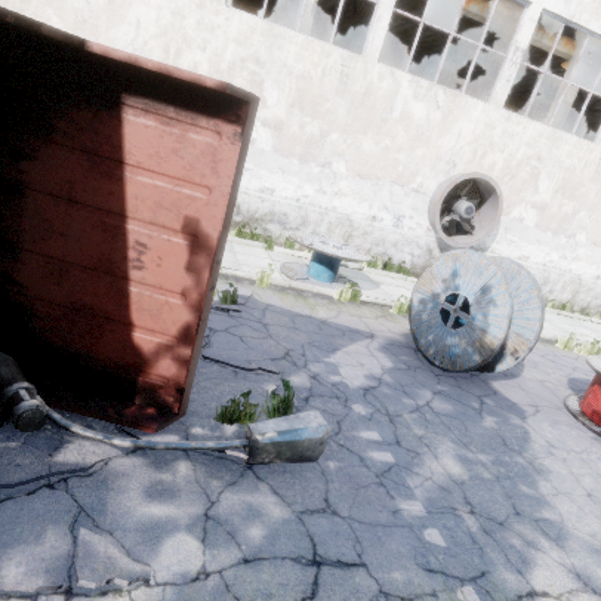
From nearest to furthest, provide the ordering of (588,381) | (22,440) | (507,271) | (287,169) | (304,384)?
1. (22,440)
2. (304,384)
3. (507,271)
4. (588,381)
5. (287,169)

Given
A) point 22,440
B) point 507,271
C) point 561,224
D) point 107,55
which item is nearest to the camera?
point 107,55

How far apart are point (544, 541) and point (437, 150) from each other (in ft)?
38.2

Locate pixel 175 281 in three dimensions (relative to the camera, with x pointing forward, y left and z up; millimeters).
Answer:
(4252, 1131, 161)

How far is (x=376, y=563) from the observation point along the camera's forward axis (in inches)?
148

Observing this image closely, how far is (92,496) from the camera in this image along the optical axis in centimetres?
358

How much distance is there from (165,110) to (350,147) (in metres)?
10.3

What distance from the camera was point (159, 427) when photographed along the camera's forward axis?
14.5 feet

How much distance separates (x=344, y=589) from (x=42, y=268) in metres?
3.69

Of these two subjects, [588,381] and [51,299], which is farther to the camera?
[588,381]

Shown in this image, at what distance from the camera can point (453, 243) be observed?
47.7 ft

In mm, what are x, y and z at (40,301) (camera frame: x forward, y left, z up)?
(4342, 2411, -12)

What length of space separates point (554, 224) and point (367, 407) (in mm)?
12841

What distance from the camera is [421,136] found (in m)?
13.8

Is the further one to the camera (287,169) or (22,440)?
(287,169)

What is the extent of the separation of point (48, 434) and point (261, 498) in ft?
6.30

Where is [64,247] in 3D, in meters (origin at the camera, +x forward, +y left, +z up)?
(4.19, 2.10, 0.46)

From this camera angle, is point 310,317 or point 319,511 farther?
point 310,317

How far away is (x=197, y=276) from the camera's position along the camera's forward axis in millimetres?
4231

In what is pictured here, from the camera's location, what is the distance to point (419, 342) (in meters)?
8.66

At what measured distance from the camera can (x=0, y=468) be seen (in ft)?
11.3

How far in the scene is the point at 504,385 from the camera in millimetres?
8438

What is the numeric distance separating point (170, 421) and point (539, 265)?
15256mm
